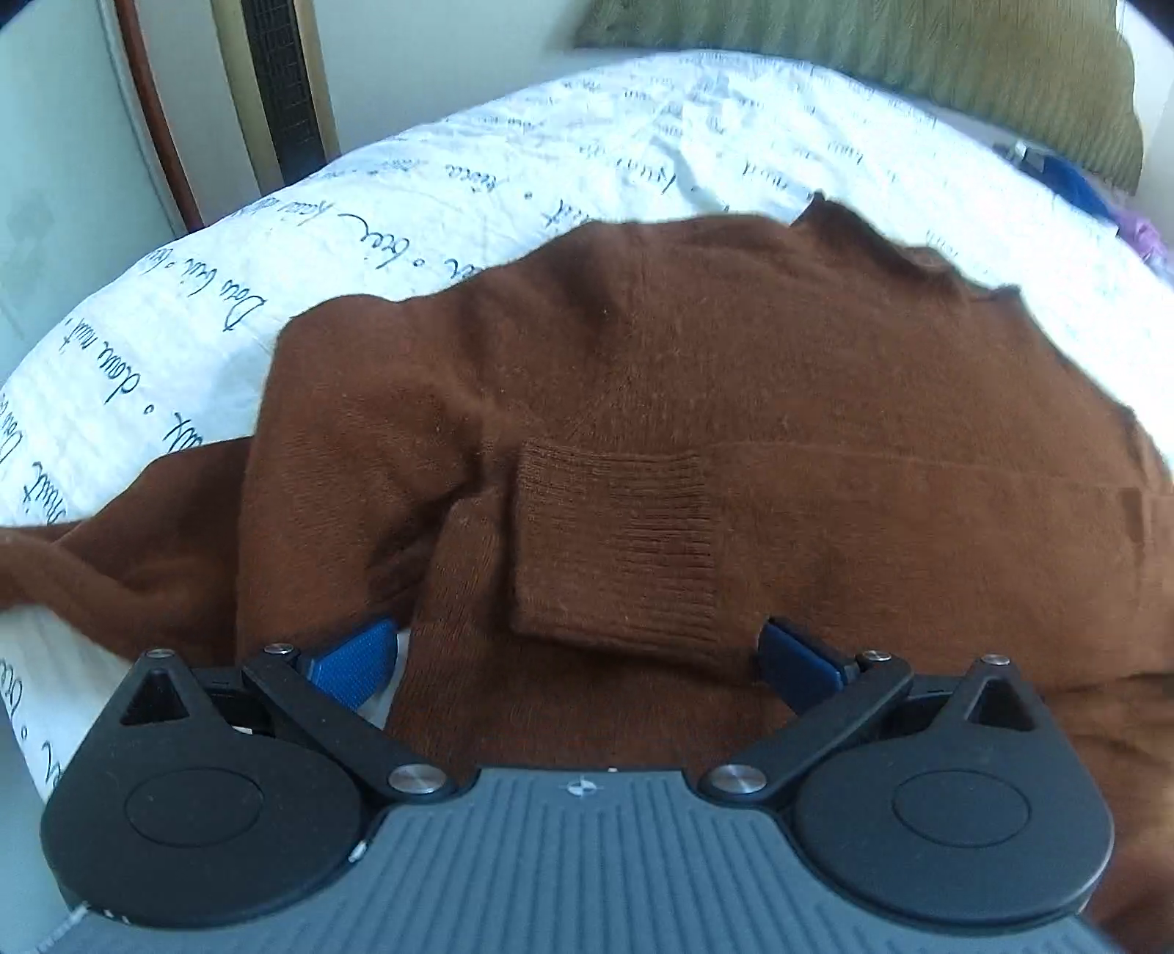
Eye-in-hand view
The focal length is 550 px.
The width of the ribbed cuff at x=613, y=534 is 6.2 cm.
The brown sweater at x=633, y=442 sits 19.1 cm from the camera.
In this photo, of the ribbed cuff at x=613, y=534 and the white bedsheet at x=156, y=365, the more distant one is the white bedsheet.
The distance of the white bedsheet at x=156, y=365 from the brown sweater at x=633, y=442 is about 22.9 cm.
